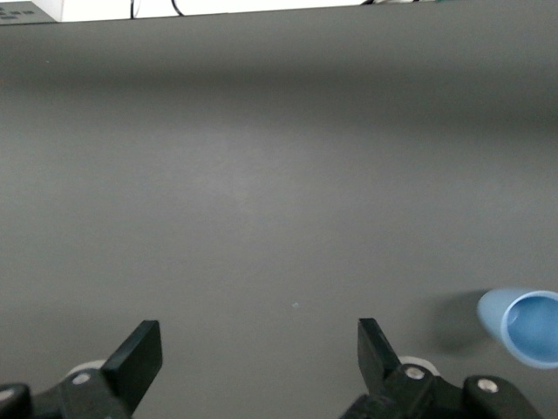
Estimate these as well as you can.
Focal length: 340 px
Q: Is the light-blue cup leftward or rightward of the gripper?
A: Right
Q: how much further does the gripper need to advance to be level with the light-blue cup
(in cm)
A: Approx. 27.1 centimetres
